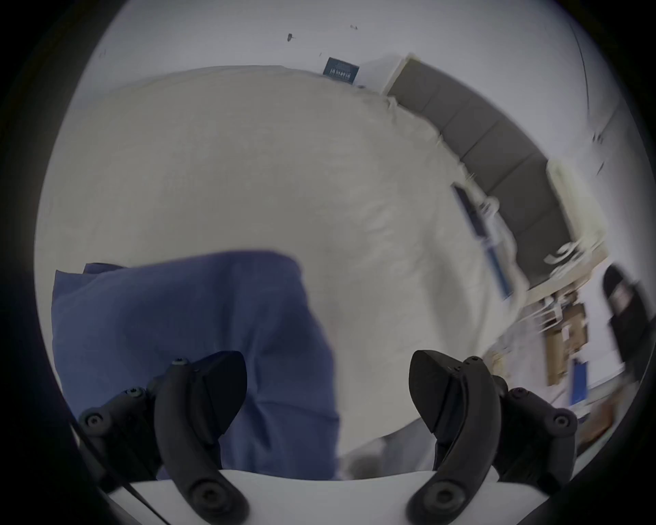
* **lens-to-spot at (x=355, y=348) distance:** 17 centimetres
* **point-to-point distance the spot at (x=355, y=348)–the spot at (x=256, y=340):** 9 centimetres
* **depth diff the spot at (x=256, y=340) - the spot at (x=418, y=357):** 5 centimetres
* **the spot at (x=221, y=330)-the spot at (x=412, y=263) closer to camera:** The spot at (x=221, y=330)
